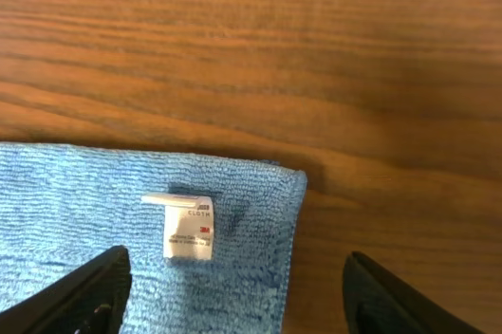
the cloth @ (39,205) left/right of gripper:
left
camera-to-cloth distance:
0.128m
